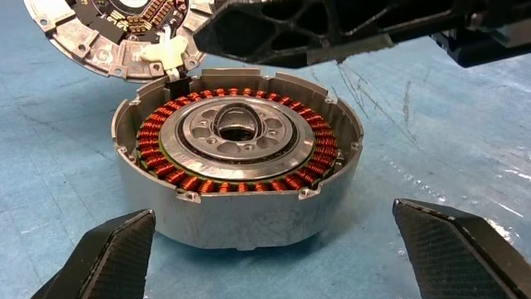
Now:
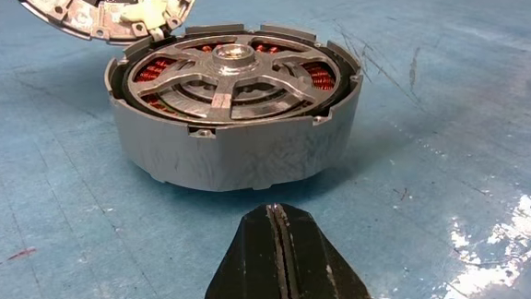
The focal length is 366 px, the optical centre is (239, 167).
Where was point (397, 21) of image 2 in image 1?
[388, 52]
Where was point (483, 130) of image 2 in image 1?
[474, 170]
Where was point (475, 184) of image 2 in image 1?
hidden
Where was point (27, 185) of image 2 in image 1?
[44, 234]
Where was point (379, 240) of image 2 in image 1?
[388, 288]
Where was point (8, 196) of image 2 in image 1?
[26, 245]
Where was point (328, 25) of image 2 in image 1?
hidden
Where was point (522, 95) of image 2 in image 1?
[507, 133]
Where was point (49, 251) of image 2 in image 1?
out of view
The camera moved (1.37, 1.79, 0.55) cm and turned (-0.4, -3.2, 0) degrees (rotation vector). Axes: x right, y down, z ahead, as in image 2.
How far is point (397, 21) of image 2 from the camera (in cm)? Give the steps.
Same point in image 1: (388, 52)
Lens distortion: small
With the camera's turn undone = (388, 52) rotated by (0.4, 3.2, 0) degrees = (413, 46)
Disparity in y = 46 − 21 = 25 px
Pixels from centre = 46 − 167 = -121 px
Depth = (focal length × move down − pixels from centre × move ahead) ÷ disparity = (366 × 1.79 − (-121) × 0.55) ÷ 25 = (655.14 − (-66.55)) ÷ 25 = 721.69 ÷ 25 = 28.9 cm
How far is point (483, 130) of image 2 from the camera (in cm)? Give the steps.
Same point in image 1: (474, 170)
Lens distortion: small
With the camera's turn undone = (474, 170) rotated by (0.4, 3.2, 0) degrees = (504, 168)
Disparity in y = 168 − 130 = 38 px
Pixels from centre = 168 − 167 = 1 px
Depth = (focal length × move down − pixels from centre × move ahead) ÷ disparity = (366 × 1.79 − 1 × 0.55) ÷ 38 = (655.14 − 0.55) ÷ 38 = 654.59 ÷ 38 = 17.2 cm
